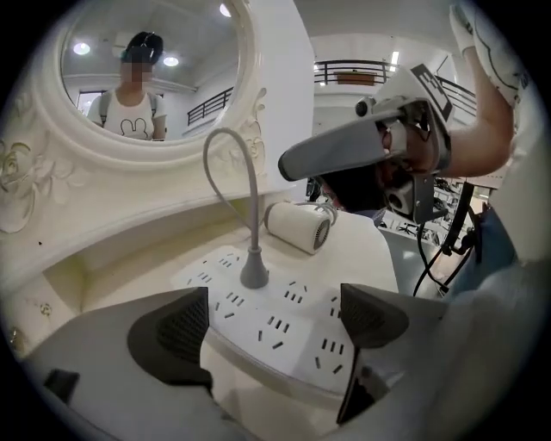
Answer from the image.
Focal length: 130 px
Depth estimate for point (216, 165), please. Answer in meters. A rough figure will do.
Point (216, 165) sits about 0.30 meters away.
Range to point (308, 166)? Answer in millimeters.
Its depth is about 105 millimeters.
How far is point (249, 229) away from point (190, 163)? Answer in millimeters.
About 195 millimeters, straight-line.
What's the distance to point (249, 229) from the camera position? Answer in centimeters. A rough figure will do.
Estimated at 30 centimeters.
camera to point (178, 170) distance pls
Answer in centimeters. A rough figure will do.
The camera is 21 centimeters from point (178, 170).
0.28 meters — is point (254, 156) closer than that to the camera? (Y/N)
N
